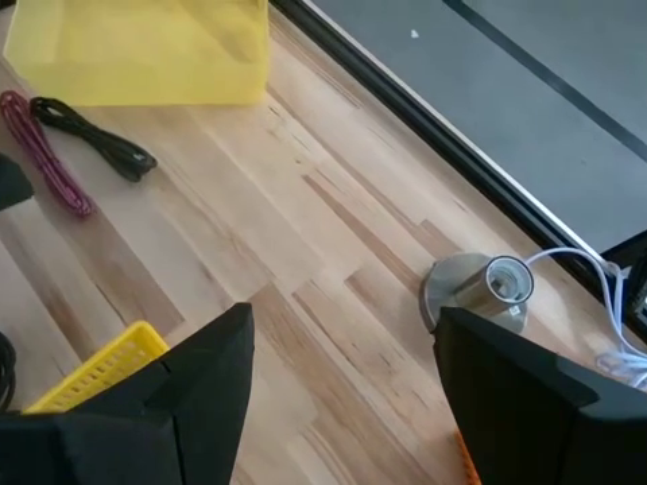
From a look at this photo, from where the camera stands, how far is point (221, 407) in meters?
0.08

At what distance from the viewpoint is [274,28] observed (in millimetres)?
559

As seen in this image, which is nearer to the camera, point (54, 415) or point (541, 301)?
point (54, 415)

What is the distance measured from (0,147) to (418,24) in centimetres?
185.5

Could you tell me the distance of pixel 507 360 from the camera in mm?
74

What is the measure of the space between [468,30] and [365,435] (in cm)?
199.8

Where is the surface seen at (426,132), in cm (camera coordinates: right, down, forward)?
(11.8, -12.6, 50.9)

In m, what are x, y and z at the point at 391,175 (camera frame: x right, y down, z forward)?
(0.074, -0.073, 0.485)

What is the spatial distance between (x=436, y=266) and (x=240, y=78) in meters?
0.29

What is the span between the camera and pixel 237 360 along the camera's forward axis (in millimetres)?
86

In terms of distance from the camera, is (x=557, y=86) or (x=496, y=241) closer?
(x=496, y=241)

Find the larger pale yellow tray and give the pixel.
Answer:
[139, 50]

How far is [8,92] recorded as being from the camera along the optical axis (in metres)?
0.45

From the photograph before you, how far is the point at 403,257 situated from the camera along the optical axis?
44.6 centimetres

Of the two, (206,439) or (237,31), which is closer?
(206,439)

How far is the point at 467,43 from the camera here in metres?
1.90

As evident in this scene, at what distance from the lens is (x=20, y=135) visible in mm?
440

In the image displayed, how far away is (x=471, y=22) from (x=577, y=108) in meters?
0.60
